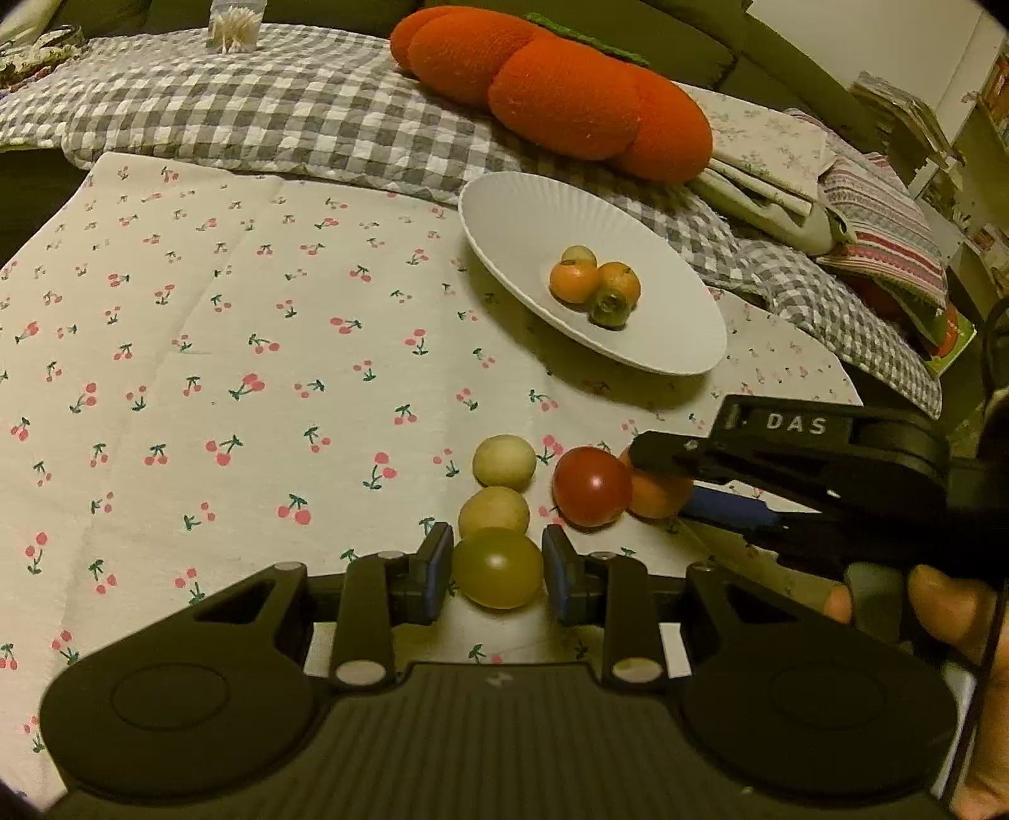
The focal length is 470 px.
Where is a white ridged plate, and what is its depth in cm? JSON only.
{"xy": [520, 220], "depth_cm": 32.2}
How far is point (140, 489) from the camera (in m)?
0.15
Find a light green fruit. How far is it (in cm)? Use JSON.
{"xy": [502, 459], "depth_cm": 19.6}
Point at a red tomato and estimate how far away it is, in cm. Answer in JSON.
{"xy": [590, 479], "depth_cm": 19.8}
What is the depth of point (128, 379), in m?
0.17
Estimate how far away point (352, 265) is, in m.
0.27
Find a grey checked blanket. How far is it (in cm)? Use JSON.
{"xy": [323, 103], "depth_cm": 29.7}
